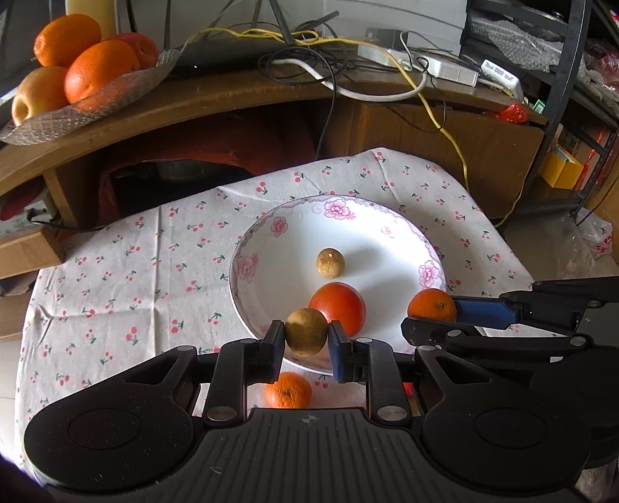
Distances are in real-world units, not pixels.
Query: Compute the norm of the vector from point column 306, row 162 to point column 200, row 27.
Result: Around 0.375 m.
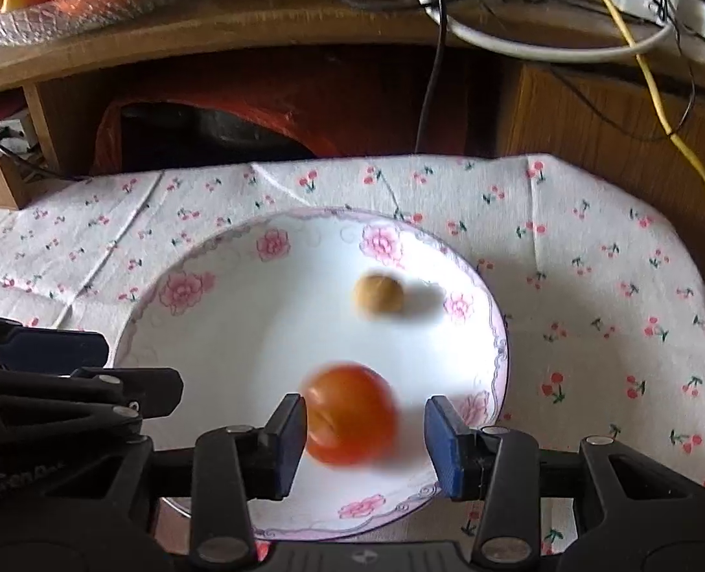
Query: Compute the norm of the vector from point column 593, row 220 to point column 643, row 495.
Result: Around 0.252 m.
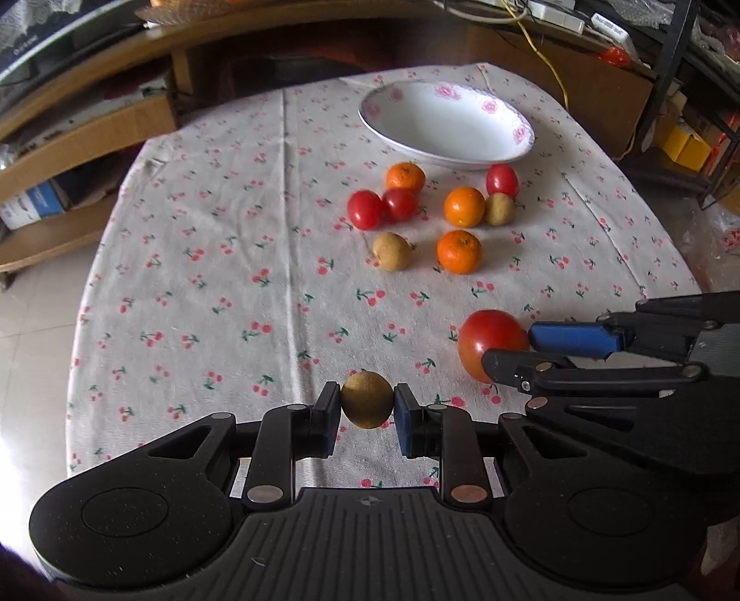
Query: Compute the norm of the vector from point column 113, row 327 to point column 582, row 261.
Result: Around 0.384 m.
